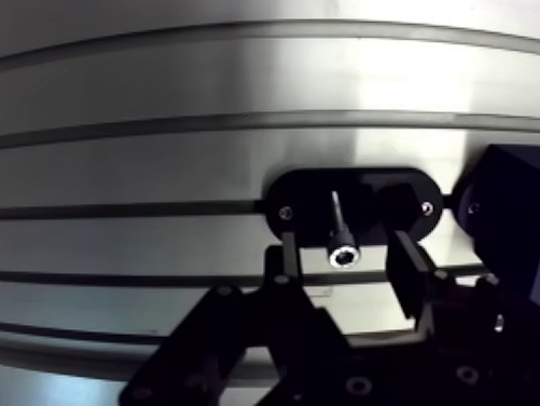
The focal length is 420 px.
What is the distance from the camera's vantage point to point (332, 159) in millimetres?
229

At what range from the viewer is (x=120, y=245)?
24.9cm

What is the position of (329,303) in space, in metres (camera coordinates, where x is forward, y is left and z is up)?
(0.263, -0.039, -0.066)

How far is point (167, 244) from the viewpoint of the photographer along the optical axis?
248mm

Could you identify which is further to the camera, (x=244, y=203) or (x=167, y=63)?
(x=244, y=203)

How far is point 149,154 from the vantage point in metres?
0.229

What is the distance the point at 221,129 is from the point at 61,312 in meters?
0.180

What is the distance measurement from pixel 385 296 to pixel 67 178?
0.217 metres

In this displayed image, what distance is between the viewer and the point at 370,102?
8.50 inches

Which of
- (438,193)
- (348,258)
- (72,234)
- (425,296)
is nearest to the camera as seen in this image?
(425,296)

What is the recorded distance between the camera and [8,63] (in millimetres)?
212

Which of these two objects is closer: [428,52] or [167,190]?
[428,52]

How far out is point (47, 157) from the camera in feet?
0.750

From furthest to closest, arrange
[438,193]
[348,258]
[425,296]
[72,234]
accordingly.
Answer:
1. [72,234]
2. [438,193]
3. [348,258]
4. [425,296]

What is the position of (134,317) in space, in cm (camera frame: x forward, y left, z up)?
(26.9, 9.4, -7.9)

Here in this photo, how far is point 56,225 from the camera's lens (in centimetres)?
24.5

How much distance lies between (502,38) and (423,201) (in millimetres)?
113

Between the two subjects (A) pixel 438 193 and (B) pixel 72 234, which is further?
(B) pixel 72 234

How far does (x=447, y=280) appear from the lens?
132 mm

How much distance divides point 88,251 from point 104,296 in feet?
0.116

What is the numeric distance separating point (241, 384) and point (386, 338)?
10.8 cm

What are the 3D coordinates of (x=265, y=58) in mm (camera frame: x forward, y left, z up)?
(210, 2, 76)

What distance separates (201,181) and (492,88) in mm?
180
